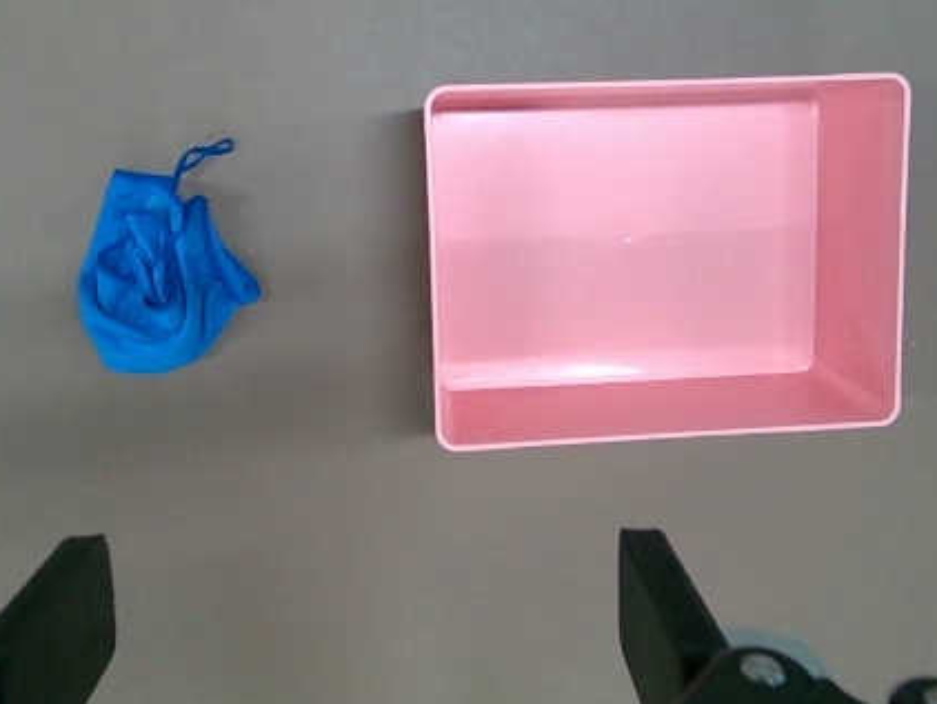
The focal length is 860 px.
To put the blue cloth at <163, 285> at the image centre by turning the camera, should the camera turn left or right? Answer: left
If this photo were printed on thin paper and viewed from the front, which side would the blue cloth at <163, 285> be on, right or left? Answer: left
